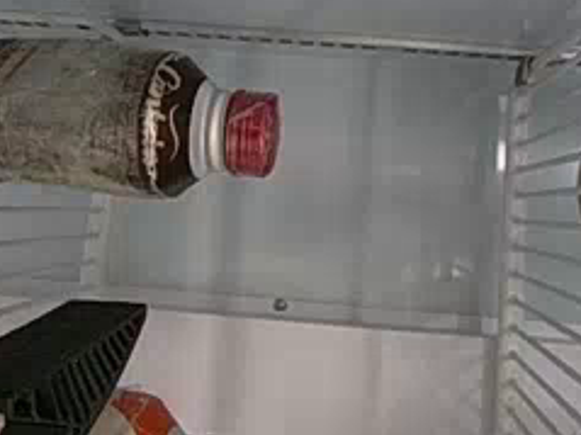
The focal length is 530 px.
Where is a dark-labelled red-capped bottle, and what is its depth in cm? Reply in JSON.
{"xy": [103, 115], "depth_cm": 20.4}
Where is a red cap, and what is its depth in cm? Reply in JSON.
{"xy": [251, 120], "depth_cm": 22.0}
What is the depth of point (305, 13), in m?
0.315
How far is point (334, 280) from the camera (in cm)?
37.0
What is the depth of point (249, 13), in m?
0.322
